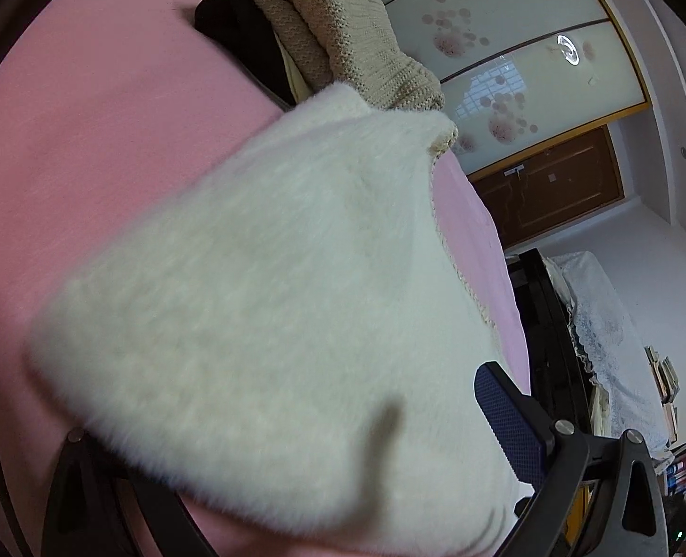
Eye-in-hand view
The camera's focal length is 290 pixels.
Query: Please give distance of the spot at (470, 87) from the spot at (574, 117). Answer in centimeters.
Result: About 78.1 centimeters, straight-line.
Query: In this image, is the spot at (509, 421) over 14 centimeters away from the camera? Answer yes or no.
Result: No.
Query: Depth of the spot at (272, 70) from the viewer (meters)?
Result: It's 0.175 meters away.
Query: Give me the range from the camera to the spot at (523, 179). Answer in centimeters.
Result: Close to 215.8 centimeters.
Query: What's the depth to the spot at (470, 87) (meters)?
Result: Looks like 1.420 meters.
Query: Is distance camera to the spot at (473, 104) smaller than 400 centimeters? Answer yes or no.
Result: Yes.
